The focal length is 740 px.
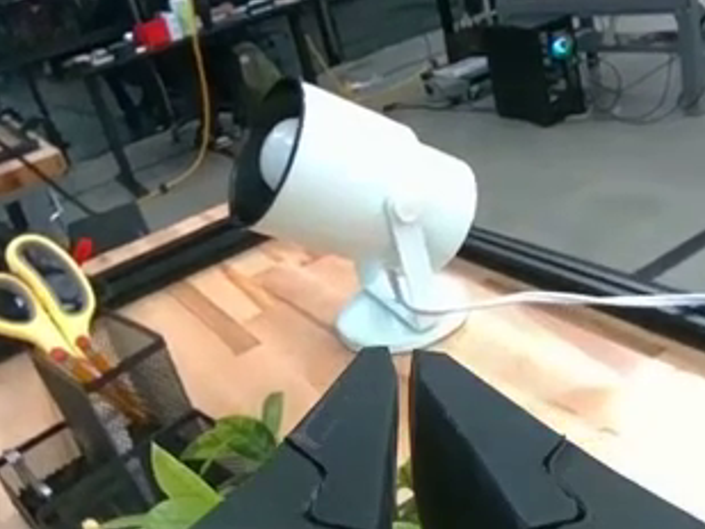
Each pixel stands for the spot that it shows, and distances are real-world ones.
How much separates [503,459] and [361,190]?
41.1cm

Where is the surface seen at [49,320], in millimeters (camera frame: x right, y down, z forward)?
(-197, 36, 479)

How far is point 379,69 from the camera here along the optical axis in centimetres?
507.8

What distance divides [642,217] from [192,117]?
2.581 meters

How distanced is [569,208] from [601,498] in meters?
2.726

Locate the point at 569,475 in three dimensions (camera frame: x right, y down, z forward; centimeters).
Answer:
(2.0, 2.0, 7.0)

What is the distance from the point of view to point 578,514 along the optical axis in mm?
63

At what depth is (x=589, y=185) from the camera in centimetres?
280.0

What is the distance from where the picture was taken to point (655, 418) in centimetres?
41.0

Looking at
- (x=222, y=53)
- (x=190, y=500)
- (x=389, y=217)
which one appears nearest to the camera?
(x=190, y=500)

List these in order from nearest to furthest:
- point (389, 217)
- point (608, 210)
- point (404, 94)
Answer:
1. point (389, 217)
2. point (608, 210)
3. point (404, 94)

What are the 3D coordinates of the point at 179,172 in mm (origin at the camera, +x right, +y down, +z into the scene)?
(-894, -477, 3820)

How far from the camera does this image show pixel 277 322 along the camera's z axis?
633 millimetres

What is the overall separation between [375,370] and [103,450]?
40.0 cm

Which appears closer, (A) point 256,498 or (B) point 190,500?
(A) point 256,498

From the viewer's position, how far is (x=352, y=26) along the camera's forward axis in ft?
16.173

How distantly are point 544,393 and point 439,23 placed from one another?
16.024ft

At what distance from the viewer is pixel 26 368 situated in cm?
67.4

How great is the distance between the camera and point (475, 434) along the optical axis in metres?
0.078

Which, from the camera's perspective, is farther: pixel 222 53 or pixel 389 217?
pixel 222 53

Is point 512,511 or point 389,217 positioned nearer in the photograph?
point 512,511

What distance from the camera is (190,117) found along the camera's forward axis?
4.136 metres

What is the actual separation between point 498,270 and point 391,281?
0.102m
